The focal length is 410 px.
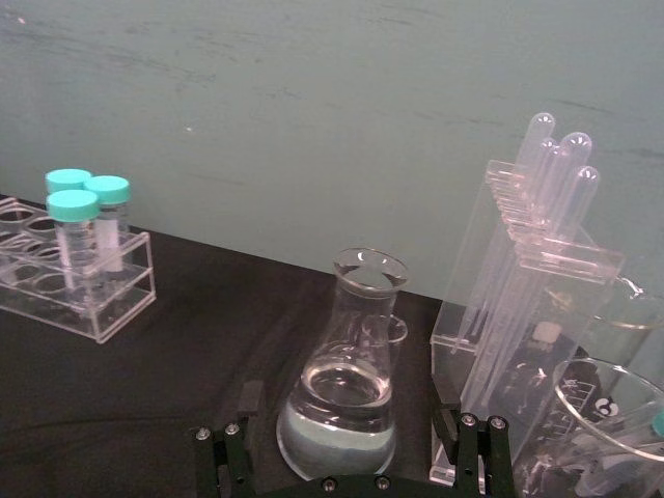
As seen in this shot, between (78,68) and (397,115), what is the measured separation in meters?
0.58

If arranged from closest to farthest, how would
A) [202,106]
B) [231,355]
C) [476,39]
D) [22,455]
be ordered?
[22,455], [231,355], [476,39], [202,106]

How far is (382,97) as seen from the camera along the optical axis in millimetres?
623

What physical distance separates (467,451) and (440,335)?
0.28 meters

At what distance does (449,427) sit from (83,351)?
322 mm

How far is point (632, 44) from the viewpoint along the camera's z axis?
523 millimetres

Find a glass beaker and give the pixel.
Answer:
(613, 414)

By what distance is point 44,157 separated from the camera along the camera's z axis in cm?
84.0

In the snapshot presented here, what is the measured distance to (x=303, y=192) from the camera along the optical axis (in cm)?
73.5

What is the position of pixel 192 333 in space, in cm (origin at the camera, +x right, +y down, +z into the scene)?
(-12.7, 7.7, 37.5)

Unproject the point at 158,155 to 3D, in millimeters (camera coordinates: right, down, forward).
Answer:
(-327, -180, 773)

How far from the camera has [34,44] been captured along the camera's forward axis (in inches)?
28.65

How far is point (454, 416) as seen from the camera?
0.463 ft

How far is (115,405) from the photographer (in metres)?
0.30

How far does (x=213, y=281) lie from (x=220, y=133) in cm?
37.0

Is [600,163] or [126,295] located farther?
[600,163]

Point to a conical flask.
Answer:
[343,384]

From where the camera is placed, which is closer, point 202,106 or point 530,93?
point 530,93

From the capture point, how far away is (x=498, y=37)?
1.811 ft
